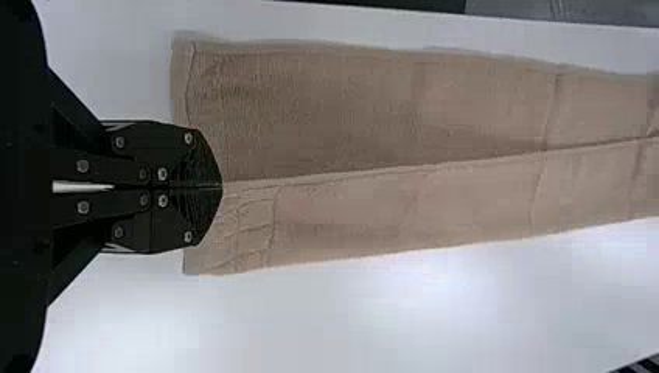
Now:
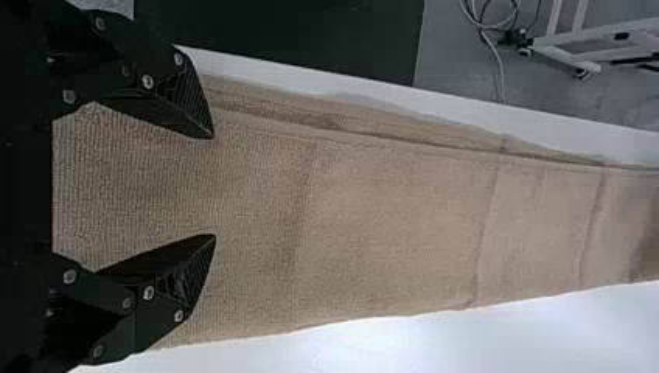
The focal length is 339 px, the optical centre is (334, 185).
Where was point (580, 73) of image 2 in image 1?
out of view
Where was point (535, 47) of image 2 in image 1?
out of view
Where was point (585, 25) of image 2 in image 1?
out of view
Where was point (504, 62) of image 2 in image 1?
out of view
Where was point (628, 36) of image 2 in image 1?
out of view
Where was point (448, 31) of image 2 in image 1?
out of view
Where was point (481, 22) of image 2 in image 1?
out of view
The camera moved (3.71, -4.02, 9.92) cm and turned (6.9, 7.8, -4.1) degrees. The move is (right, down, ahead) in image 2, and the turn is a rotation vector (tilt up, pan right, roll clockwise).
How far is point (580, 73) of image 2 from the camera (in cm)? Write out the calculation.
Match in image 1: out of view, so can't triangulate
Depth ≈ 159.2 cm
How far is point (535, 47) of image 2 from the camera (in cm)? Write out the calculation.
Match in image 1: out of view, so can't triangulate
Depth ≈ 136.1 cm
